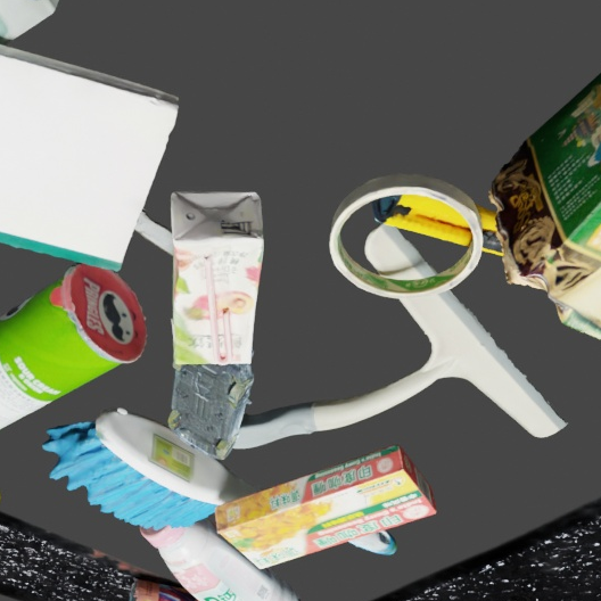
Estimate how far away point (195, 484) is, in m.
0.836
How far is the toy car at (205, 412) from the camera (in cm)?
74.5
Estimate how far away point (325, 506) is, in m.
0.802
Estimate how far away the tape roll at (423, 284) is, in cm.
59.7
